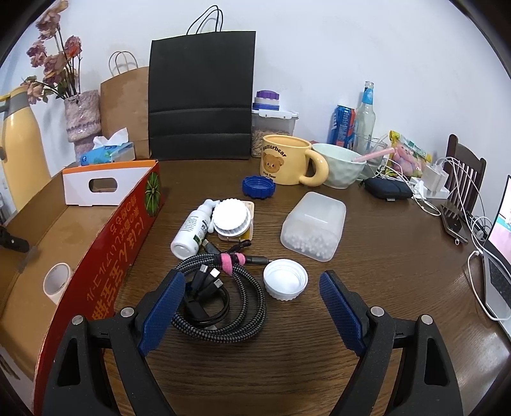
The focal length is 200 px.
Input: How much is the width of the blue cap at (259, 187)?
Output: For the blue cap at (259, 187), the width is 5.2 centimetres.
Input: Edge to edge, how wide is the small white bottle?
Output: The span of the small white bottle from edge to edge is 2.8 centimetres.
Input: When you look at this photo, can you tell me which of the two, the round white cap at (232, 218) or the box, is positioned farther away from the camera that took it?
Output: Between the round white cap at (232, 218) and the box, the object deeper in the scene is the round white cap.
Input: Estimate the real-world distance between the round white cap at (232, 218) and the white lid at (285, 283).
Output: The distance from the round white cap at (232, 218) to the white lid is 8.3 centimetres.
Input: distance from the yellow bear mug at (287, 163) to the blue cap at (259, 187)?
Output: The distance separating the yellow bear mug and the blue cap at (259, 187) is roughly 7.3 centimetres.
